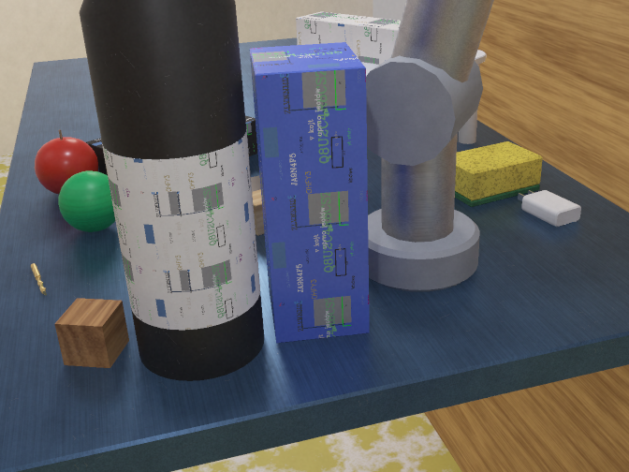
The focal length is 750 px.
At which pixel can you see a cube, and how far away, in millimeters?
[92, 332], 505 millimeters

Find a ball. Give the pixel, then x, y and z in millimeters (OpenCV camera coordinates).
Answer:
[87, 201], at (-203, -31, 679)

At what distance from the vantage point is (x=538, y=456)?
1.331m

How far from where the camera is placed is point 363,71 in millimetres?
456

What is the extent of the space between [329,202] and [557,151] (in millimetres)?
729

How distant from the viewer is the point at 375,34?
804 mm

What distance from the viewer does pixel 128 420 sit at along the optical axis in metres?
0.466

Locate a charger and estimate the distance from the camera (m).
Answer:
(550, 207), 0.682 m

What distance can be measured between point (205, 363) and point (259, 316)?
51 mm

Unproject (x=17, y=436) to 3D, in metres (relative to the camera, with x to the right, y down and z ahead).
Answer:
(-0.178, 0.121, 0.458)

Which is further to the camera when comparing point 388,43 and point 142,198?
point 388,43

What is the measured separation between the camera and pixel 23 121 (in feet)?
3.435

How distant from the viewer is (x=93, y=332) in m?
0.505

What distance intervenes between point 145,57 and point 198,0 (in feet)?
0.138

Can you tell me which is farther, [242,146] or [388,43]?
[388,43]

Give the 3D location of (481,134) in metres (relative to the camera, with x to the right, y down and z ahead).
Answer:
(0.205, -0.125, 0.920)

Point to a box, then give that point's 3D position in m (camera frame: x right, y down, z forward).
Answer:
(314, 187), at (0.000, -0.031, 0.485)

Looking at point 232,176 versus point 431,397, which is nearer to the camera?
point 232,176

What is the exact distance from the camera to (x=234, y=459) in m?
1.774

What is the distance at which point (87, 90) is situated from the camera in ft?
3.882

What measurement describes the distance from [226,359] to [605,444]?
0.826 meters
